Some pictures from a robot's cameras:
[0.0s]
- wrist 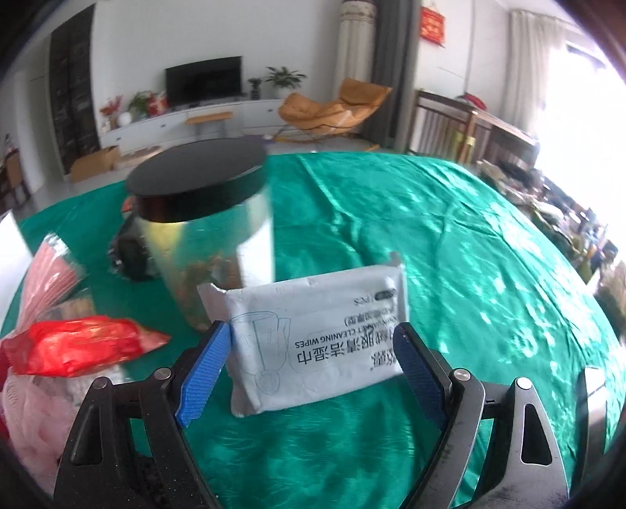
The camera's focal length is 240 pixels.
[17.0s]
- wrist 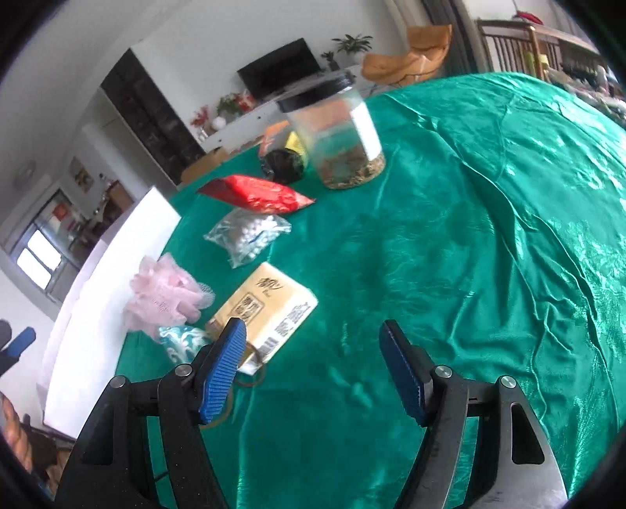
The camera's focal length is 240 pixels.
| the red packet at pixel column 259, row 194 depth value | 21.4 cm |
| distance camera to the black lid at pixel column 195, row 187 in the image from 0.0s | 9.4 cm |
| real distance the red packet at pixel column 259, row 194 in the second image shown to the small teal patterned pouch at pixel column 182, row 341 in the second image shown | 14.6 cm |
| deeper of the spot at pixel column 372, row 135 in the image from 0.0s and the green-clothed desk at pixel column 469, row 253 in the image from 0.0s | The spot at pixel column 372, row 135 in the image from 0.0s |
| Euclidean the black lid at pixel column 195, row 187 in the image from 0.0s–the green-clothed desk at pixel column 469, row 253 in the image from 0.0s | 29.5 cm |
